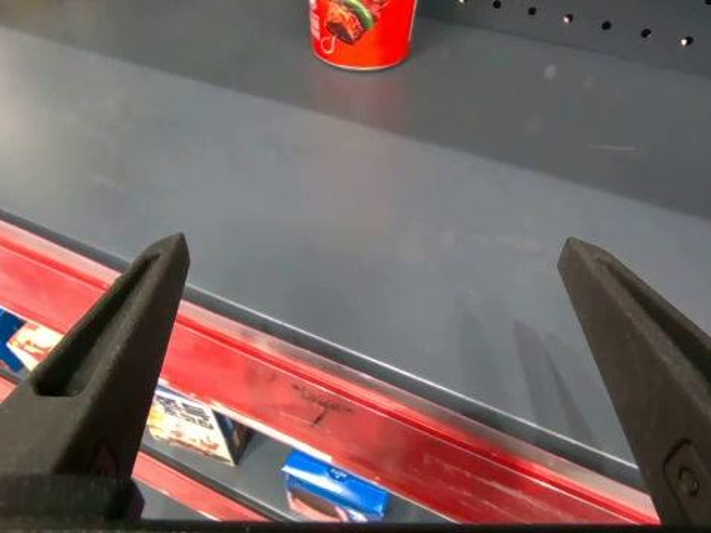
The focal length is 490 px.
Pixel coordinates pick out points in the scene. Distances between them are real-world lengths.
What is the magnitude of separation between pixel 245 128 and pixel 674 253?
0.211m

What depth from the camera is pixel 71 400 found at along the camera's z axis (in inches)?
2.80

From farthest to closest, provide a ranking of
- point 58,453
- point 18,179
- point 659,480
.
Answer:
point 18,179, point 659,480, point 58,453

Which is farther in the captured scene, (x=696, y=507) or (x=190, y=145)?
(x=190, y=145)

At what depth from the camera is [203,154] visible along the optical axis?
0.238 metres

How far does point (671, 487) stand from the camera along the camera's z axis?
0.081 meters

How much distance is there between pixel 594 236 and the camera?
21.4cm

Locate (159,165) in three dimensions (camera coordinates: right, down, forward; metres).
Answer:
(-0.096, -0.049, 0.232)

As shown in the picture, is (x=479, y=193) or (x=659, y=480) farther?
(x=479, y=193)

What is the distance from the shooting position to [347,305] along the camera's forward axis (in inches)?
7.34

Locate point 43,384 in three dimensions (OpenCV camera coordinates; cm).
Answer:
(-4.9, 1.9, 7.5)

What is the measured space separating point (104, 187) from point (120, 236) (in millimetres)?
34

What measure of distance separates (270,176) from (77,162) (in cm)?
9.5

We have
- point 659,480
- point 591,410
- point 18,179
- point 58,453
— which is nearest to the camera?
point 58,453

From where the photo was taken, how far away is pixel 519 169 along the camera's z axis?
0.241 metres

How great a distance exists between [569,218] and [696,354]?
14.4 cm

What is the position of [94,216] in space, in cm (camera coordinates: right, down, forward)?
(-11.6, -2.2, 21.1)

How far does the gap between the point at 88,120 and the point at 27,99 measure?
4.5 centimetres

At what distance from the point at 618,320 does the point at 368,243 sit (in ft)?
0.392

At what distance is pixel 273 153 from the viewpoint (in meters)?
0.241

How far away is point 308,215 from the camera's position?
215 millimetres

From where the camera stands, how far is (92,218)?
21.1 cm

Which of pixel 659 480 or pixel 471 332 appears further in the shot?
pixel 471 332
